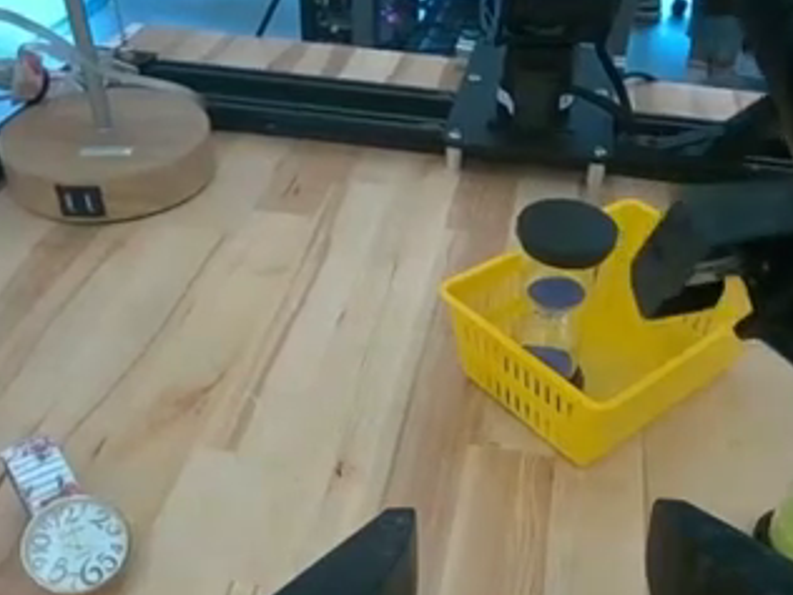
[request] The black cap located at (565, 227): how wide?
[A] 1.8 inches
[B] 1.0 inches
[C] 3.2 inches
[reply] A
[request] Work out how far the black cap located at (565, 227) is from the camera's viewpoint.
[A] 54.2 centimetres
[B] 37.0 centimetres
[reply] B
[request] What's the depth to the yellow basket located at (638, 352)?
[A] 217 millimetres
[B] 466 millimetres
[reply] B
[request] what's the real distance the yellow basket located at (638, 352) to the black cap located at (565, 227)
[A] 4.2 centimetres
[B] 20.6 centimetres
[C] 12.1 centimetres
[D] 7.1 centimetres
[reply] C
